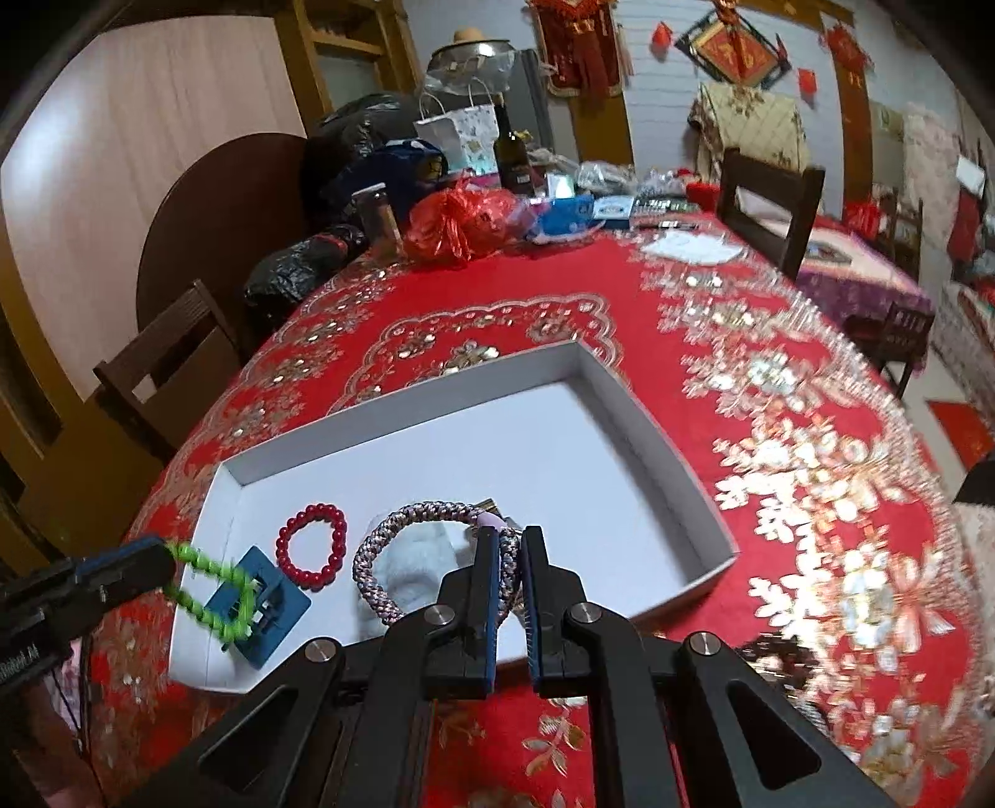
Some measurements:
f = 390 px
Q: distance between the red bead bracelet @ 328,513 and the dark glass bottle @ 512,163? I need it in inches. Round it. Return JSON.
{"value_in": 34}
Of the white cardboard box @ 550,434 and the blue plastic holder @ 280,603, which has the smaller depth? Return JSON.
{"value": "blue plastic holder"}
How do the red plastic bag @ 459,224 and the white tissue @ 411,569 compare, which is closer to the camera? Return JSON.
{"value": "white tissue"}
